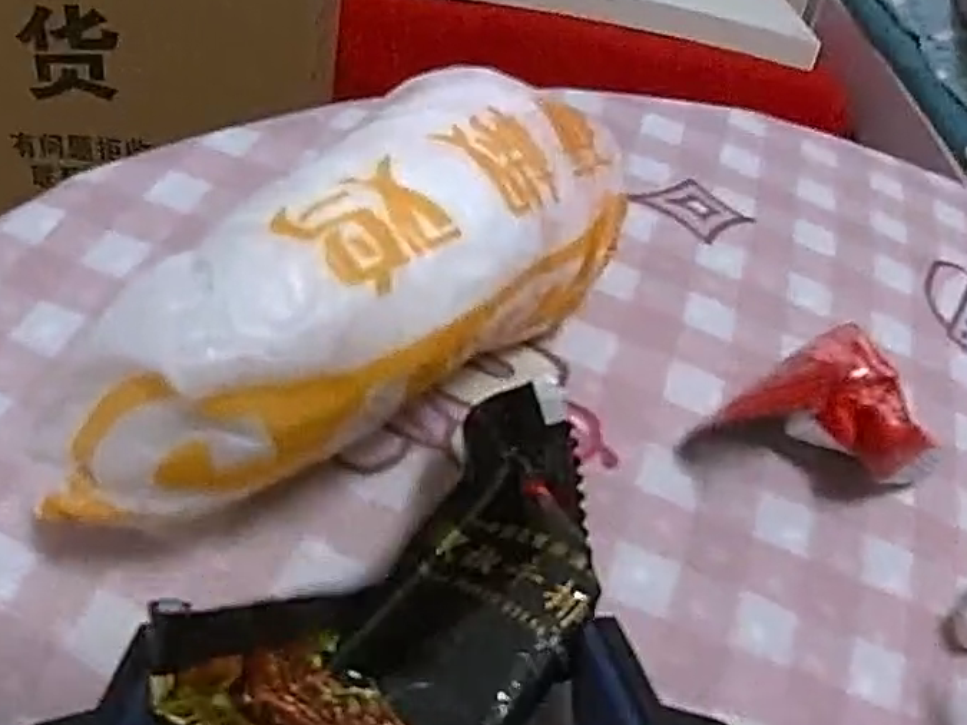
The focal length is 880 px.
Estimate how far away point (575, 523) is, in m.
0.123
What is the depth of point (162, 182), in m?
0.197
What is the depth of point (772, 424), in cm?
16.8
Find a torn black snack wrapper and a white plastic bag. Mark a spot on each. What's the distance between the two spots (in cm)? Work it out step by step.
Torn black snack wrapper: pixel (480, 603), depth ≈ 11.5 cm
White plastic bag: pixel (456, 222), depth ≈ 12.0 cm
Gap across the image ≈ 5.2 cm
Depth gap = 12.0 − 11.5 = 0.5 cm
Straight-line distance = √(gap across the image² + depth gap²) = √(5.2² + 0.5²) = 5.2 cm
